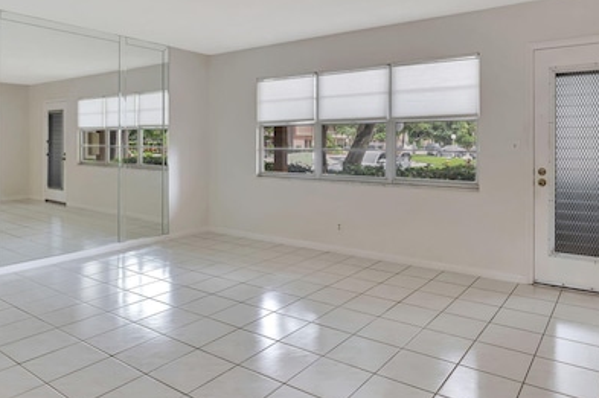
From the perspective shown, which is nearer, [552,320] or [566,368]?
[566,368]

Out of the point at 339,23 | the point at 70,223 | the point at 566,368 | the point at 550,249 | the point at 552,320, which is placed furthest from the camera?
the point at 70,223

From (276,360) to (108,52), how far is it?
178 inches

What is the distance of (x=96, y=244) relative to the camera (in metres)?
5.67

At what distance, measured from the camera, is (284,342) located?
305 centimetres

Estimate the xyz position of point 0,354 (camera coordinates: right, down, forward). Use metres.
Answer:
(-1.87, 0.96, 3.01)

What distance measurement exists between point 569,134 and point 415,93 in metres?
1.57

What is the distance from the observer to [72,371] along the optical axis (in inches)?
109

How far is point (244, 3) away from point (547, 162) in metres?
3.24

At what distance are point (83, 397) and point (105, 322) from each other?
40.1 inches

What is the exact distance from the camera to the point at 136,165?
591cm

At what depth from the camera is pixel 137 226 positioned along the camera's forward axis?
6.00 meters

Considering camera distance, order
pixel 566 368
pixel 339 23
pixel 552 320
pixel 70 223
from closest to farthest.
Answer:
pixel 566 368 → pixel 552 320 → pixel 339 23 → pixel 70 223

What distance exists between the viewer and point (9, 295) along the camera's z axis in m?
4.15

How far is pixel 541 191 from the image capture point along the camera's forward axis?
12.6 feet

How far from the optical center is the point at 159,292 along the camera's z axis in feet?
13.5

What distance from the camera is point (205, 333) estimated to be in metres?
3.23

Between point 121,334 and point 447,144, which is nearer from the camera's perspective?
point 121,334

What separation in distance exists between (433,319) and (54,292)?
336 cm

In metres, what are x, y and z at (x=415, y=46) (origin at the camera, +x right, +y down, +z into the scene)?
(1.27, -1.67, 4.44)

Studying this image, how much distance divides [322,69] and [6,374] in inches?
162

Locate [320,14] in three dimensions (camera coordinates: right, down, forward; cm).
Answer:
(23, -193, 430)
